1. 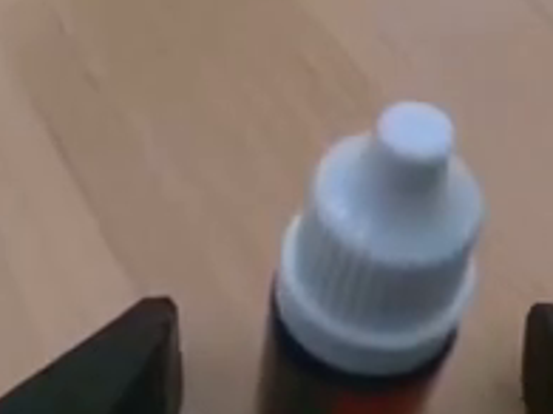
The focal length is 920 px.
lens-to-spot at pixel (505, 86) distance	5 inches
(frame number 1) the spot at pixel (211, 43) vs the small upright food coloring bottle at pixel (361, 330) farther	the spot at pixel (211, 43)
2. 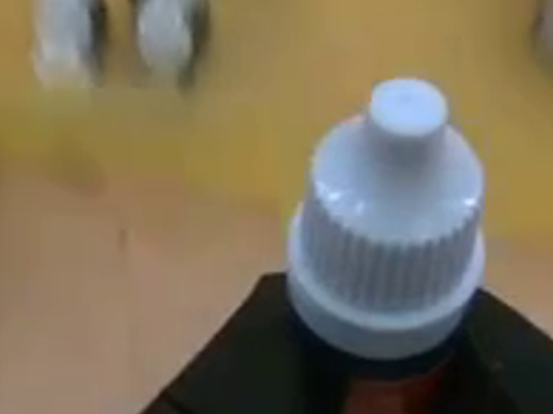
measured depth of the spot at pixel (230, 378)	3 inches
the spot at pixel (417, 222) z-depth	3 inches
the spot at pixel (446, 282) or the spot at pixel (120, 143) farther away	the spot at pixel (120, 143)
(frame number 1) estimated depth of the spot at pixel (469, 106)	5 inches
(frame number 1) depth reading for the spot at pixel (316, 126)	5 inches
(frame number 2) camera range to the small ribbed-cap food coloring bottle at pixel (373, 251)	3 inches
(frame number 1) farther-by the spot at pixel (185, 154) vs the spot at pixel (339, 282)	2 inches
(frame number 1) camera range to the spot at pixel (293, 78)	5 inches
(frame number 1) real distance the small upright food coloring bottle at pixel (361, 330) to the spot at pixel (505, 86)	3 inches
